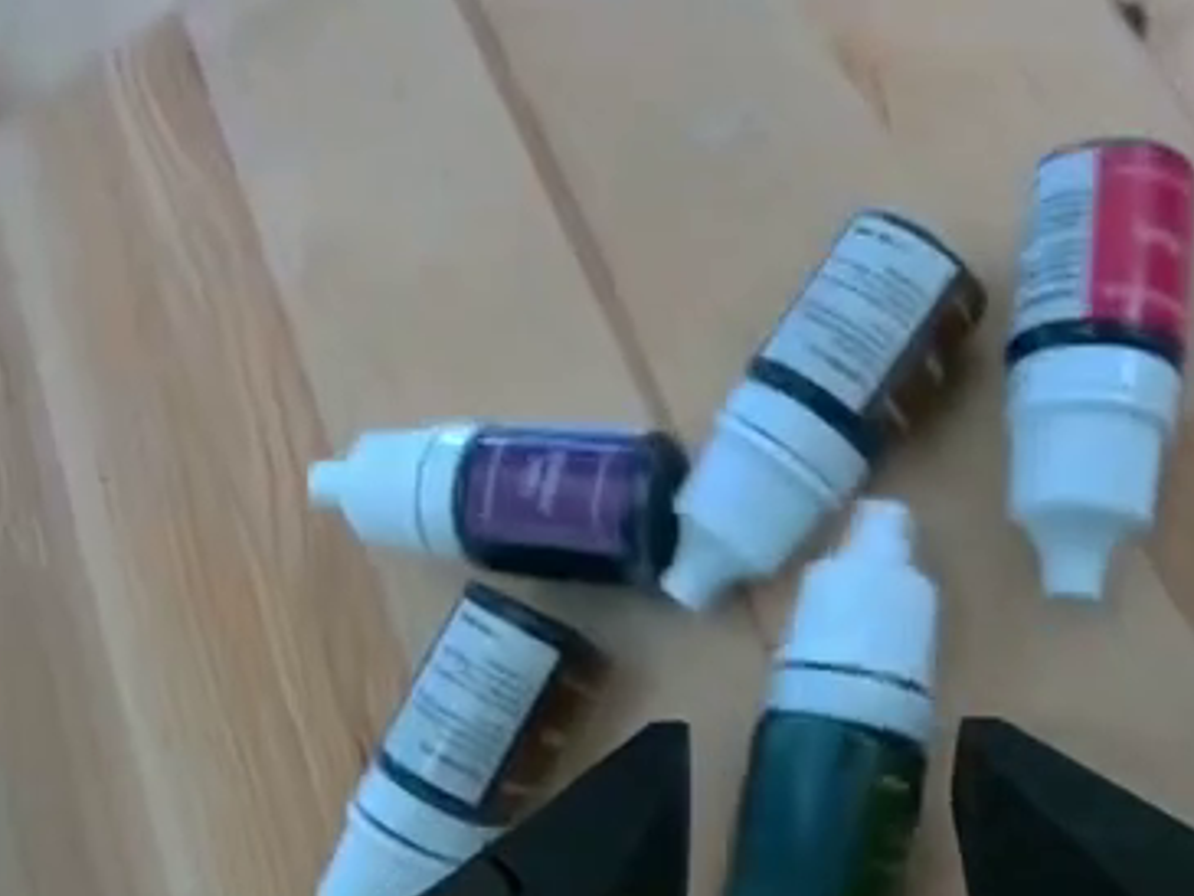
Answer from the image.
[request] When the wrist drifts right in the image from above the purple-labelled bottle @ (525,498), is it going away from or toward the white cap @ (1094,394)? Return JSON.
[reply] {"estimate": "toward"}
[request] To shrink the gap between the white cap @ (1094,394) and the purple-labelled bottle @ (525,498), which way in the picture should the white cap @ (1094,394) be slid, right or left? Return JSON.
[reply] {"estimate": "left"}
